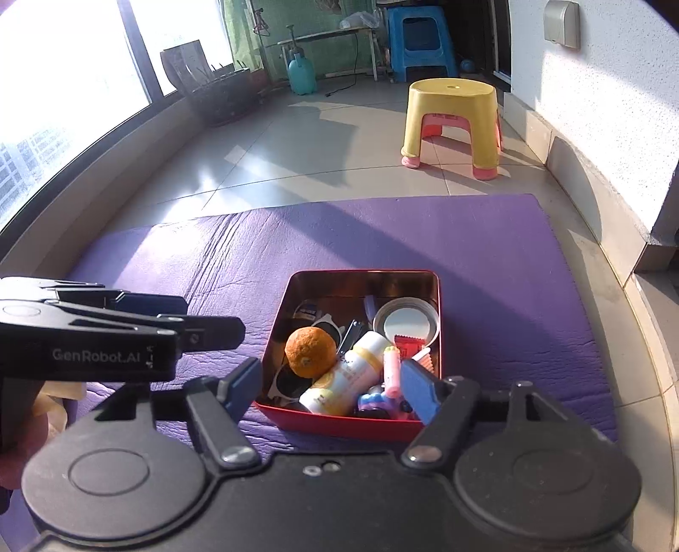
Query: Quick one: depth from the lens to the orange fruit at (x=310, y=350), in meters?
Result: Roughly 0.306 m.
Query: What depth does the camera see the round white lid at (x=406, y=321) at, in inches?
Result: That's 14.1 in.
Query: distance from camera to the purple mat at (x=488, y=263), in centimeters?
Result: Close to 42.4 cm.
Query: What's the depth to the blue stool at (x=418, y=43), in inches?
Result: The camera is 47.1 in from the blue stool at (x=418, y=43).
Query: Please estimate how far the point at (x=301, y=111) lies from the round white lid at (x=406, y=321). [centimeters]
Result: Estimated: 119.4 cm.
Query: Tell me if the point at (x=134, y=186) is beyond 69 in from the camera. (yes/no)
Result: No.
